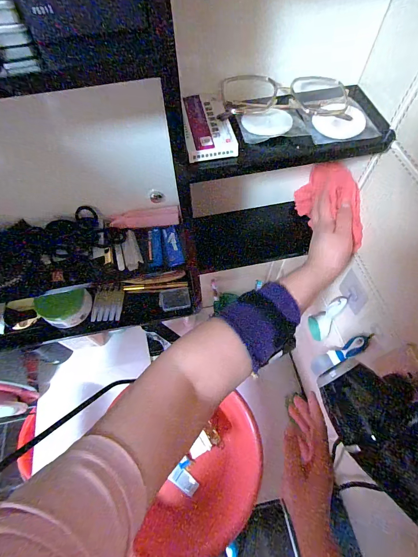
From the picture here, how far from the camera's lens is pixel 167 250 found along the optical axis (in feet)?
1.49

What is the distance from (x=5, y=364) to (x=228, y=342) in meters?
0.67

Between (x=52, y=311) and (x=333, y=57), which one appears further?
(x=52, y=311)

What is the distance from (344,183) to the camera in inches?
16.17

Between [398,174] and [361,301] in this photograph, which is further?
[361,301]

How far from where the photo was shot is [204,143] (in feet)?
0.97

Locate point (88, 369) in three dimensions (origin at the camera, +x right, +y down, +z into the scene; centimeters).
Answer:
(-36.6, 27.6, 88.6)

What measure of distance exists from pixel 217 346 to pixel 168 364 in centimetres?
5.7

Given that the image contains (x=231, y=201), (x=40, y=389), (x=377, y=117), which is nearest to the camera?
(x=377, y=117)

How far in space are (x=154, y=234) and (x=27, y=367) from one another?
611 millimetres

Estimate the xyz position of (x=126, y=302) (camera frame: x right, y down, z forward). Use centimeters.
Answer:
(-17.6, 5.0, 62.0)

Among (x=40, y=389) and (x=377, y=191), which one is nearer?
(x=377, y=191)

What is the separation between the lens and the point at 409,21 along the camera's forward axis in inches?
10.91

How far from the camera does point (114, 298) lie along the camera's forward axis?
60.6cm

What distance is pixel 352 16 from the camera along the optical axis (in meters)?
0.32

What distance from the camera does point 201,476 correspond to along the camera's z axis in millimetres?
718

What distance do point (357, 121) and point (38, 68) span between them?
0.31 meters

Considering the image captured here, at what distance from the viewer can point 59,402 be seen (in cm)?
86.4

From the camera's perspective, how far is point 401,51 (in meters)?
0.29

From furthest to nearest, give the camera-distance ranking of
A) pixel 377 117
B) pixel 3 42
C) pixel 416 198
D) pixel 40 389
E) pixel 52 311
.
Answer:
pixel 40 389
pixel 52 311
pixel 377 117
pixel 416 198
pixel 3 42

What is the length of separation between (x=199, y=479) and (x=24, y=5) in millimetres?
859

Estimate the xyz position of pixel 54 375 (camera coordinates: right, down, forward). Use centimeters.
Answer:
(-45.9, 28.8, 86.7)

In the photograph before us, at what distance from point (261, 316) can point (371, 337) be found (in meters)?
0.19
